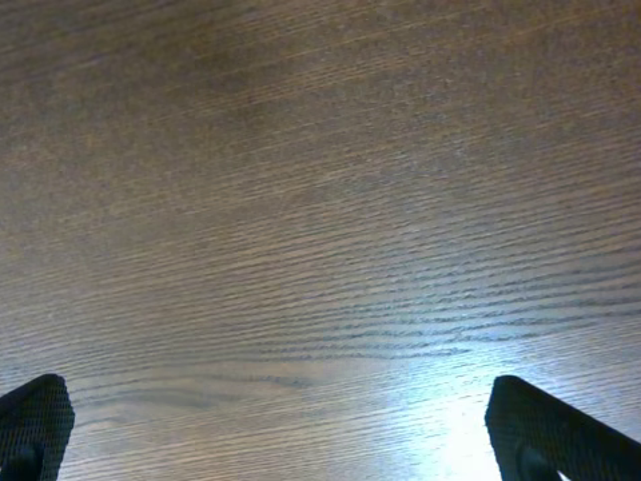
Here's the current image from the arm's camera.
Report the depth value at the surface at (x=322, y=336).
209mm

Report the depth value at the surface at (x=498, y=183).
200mm

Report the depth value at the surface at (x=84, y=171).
190mm

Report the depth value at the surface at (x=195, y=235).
198mm

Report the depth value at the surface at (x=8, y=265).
196mm

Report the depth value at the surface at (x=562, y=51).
191mm

